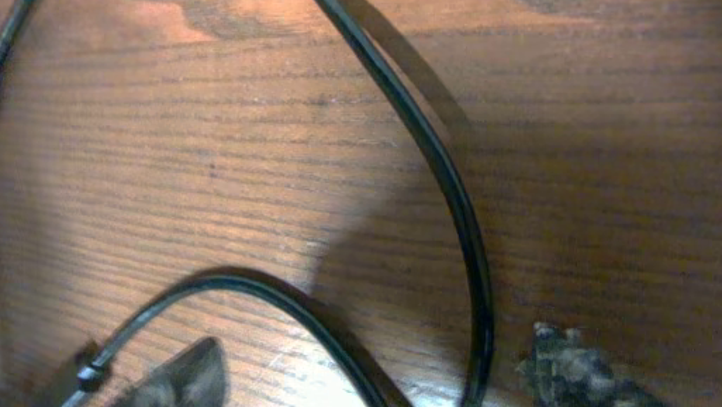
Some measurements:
(1) Which sits further from the lens, the spot at pixel [86, 142] or the spot at pixel [622, 38]?
Solution: spot at pixel [86, 142]
(2) farther from camera: the spot at pixel [292, 145] or the spot at pixel [49, 192]?
Solution: spot at pixel [49, 192]
(3) Say the depth of the spot at pixel [313, 389]. In millimeters, please. Roughly is fine.
Solution: 117
(4) What's the spatial distance between the spot at pixel [292, 145] and the spot at pixel [375, 241] in millimeters? Roughly is fine.
Solution: 33
(5) Say how far the spot at pixel [576, 151] is from the spot at pixel [49, 192]. In millimeters, please. Roughly is fine.
Solution: 166
(6) What is the true 3D distance from the spot at pixel [622, 38] to the spot at pixel [86, 142] in millimeters? Roughly is fine.
Solution: 156
(7) Quick one: depth of the spot at pixel [576, 151] in millimeters? Roughly is fine.
Solution: 92
